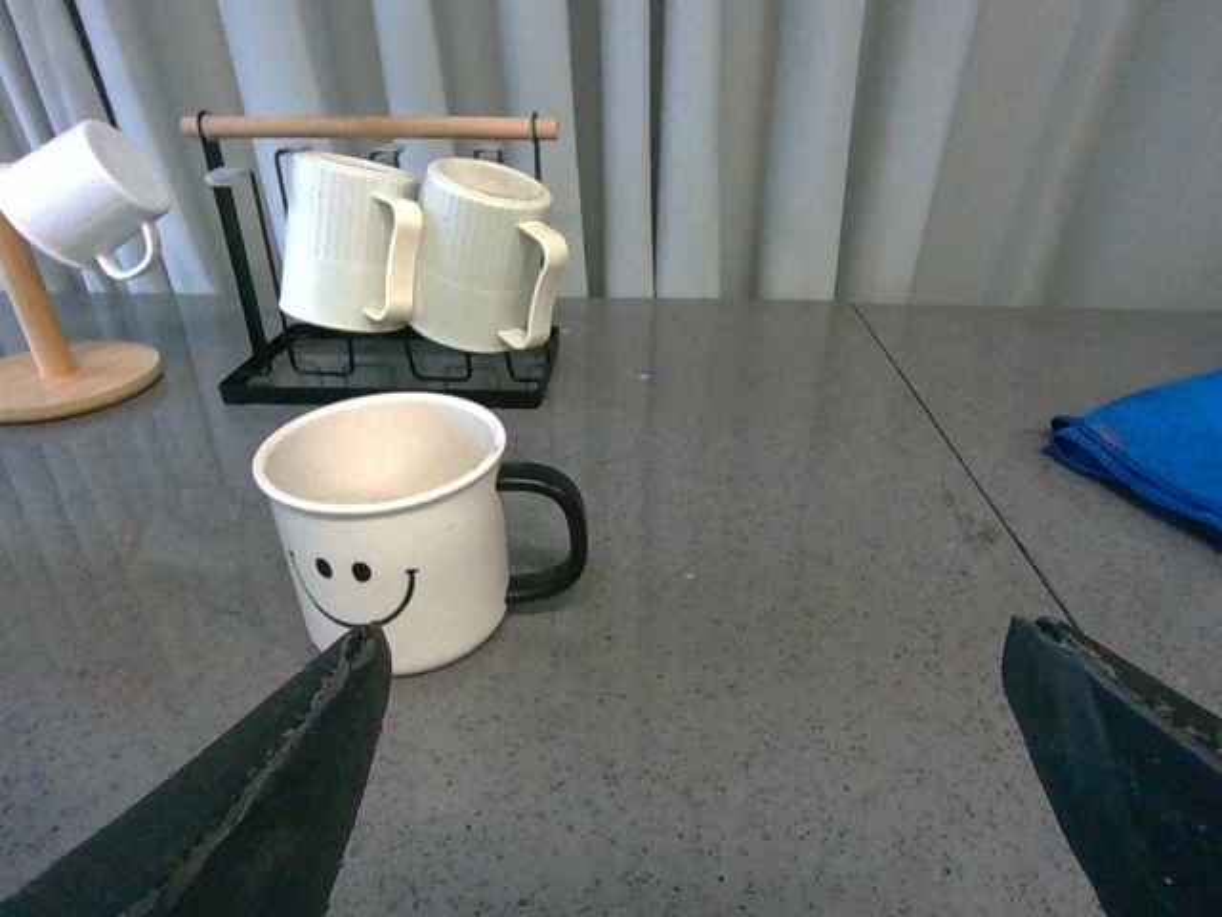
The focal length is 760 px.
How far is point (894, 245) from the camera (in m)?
0.702
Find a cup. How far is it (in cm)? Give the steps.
Pixel: (396, 526)
Endpoints: (290, 570), (558, 473)
Apparent size = sqrt((558 - 290)^2 + (570 - 473)^2) = 285 px
Real size ≈ 10.6 cm
Depth = focal length * real size / apparent size = 760 * 10.6 / 285 = 28.3 cm
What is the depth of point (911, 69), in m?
0.625
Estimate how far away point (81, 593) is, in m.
0.343
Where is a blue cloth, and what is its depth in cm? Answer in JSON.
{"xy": [1156, 446], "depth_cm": 41.6}
